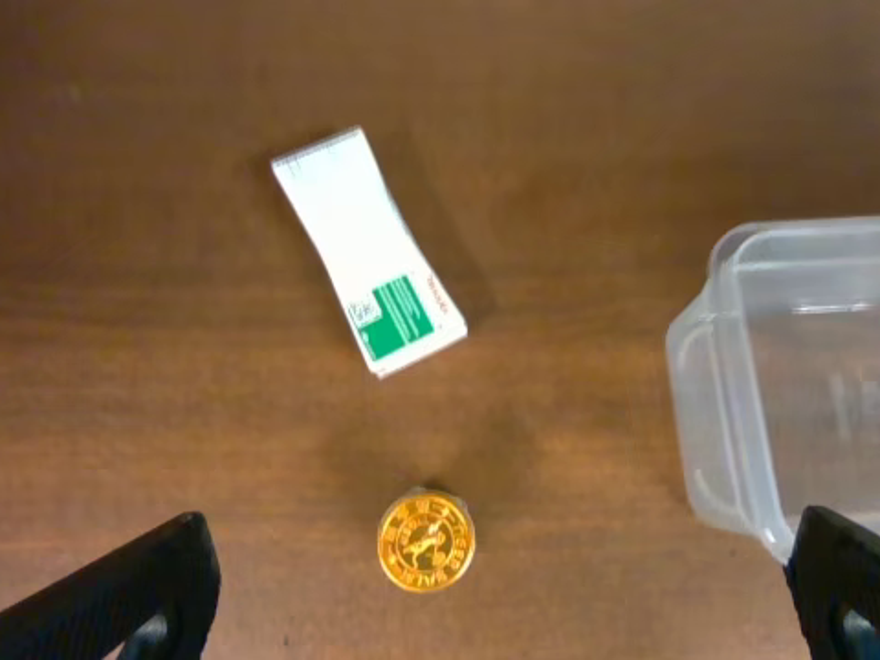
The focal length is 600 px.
Q: Distance of the white cardboard packet at (400, 308) from the gripper fingertips? Roughly is fine.
A: 8 inches
